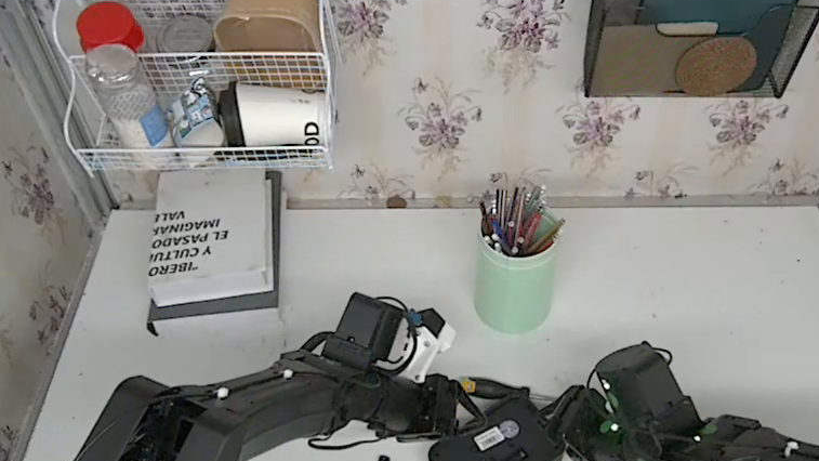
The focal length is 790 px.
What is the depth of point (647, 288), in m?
1.12
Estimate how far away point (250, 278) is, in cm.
104.2
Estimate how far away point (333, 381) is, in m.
0.70
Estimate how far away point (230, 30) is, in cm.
90.9
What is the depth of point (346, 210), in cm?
125.3
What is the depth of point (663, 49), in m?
0.97
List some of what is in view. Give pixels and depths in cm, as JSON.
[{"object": "black handled screwdriver", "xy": [485, 386], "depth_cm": 99.8}, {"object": "green pencil cup", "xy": [516, 292], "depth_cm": 106.5}, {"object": "clear plastic bottle", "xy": [121, 87], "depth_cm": 87.4}, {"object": "round cork coaster", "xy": [715, 66], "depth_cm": 99.2}, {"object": "coloured pencils bundle", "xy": [515, 222], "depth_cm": 101.6}, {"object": "red lidded jar", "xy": [100, 22], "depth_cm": 93.9}]
